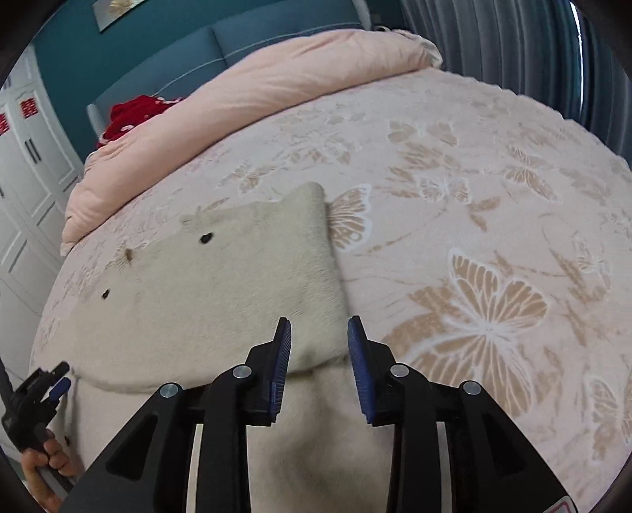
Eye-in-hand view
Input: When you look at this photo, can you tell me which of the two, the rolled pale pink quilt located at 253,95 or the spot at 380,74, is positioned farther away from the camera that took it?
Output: the spot at 380,74
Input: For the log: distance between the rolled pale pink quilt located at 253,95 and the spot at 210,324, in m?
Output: 0.711 metres
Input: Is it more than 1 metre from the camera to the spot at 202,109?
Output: no
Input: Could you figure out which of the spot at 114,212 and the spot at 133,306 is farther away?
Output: the spot at 114,212
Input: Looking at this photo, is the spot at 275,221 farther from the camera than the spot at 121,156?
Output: no
